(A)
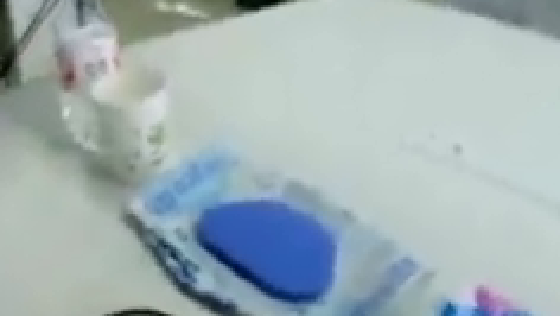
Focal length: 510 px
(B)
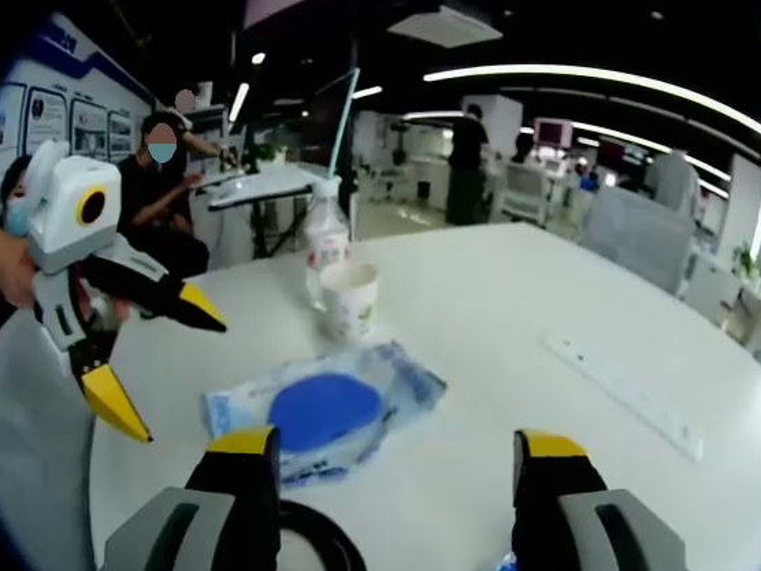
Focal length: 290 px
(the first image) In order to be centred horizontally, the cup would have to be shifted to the right.
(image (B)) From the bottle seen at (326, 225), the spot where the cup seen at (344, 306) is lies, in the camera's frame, 3.0 centimeters to the right, 10.0 centimeters down and 3.8 centimeters back.
